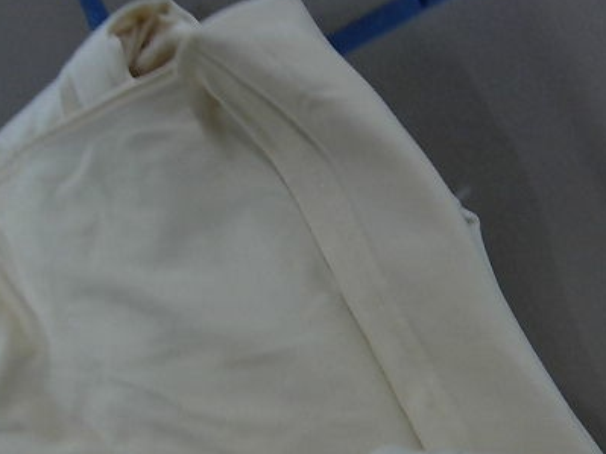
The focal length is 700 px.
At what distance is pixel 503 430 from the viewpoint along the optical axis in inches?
9.67

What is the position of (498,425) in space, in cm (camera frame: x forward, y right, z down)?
(24.6, 6.9, 7.0)

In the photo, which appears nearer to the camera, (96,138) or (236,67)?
(236,67)

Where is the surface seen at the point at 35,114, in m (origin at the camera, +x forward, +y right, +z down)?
(0.294, -0.111, -0.047)

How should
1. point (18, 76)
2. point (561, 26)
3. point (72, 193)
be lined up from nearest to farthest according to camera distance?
point (561, 26) → point (72, 193) → point (18, 76)

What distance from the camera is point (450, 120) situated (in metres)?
0.265

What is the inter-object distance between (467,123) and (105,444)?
0.198 metres

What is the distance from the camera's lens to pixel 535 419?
0.242 meters

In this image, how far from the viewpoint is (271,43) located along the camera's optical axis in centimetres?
24.9

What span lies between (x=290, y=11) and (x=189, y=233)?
95mm

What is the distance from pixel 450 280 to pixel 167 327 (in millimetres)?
116

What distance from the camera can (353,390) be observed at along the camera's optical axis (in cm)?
26.6

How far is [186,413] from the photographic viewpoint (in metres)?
0.287

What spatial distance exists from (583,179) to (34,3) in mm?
246

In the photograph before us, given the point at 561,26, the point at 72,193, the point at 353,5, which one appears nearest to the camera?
the point at 561,26

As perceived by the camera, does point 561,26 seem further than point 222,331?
No

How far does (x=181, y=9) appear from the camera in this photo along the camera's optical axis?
27.7 cm

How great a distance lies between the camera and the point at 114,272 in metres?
0.293

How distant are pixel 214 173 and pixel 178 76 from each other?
4.0 cm

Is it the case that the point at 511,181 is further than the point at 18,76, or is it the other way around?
the point at 18,76

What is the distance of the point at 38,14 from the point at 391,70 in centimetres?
16.3

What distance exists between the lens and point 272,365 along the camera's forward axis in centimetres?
27.5

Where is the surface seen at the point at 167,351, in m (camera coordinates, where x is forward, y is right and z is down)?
(0.288, -0.055, 0.051)
